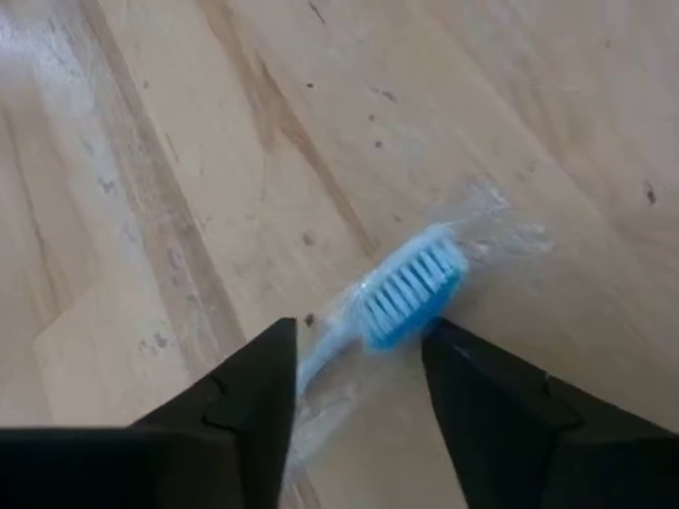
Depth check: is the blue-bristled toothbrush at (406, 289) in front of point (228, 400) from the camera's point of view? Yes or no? No
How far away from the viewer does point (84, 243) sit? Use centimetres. 16.7 cm
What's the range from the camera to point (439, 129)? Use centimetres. 11.4 cm
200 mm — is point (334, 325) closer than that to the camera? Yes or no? Yes
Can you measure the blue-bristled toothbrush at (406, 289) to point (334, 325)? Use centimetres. 2.7 cm
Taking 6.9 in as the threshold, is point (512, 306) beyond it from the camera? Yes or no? No
